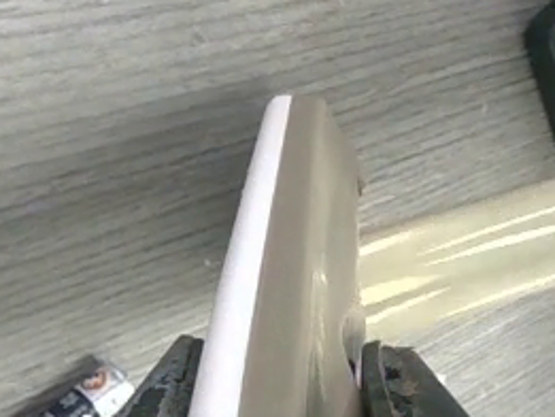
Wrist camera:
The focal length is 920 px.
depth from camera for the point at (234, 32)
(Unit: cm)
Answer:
about 21.7 cm
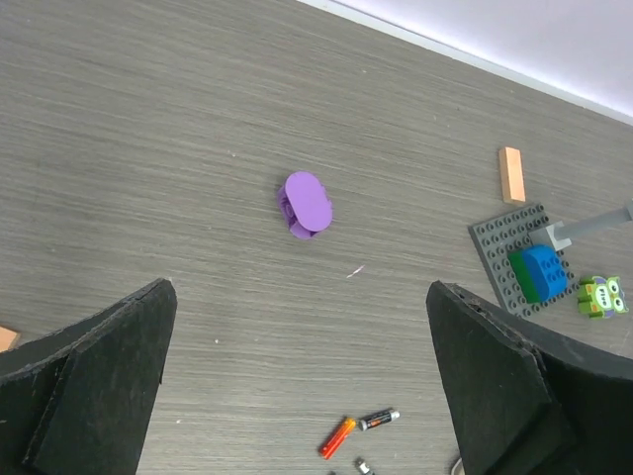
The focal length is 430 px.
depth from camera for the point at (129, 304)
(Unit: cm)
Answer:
about 11.7 cm
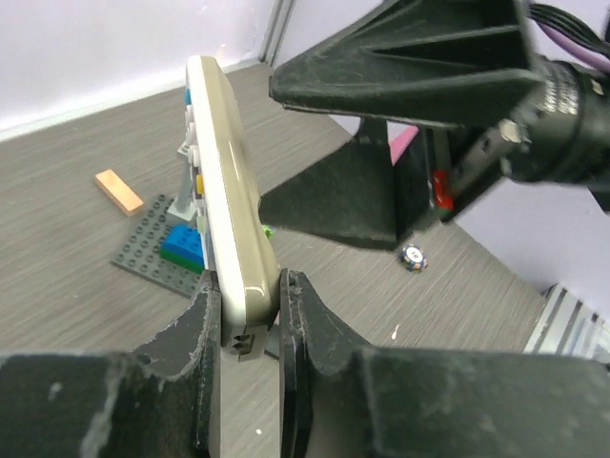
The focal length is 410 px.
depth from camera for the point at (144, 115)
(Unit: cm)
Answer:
about 65.7 cm
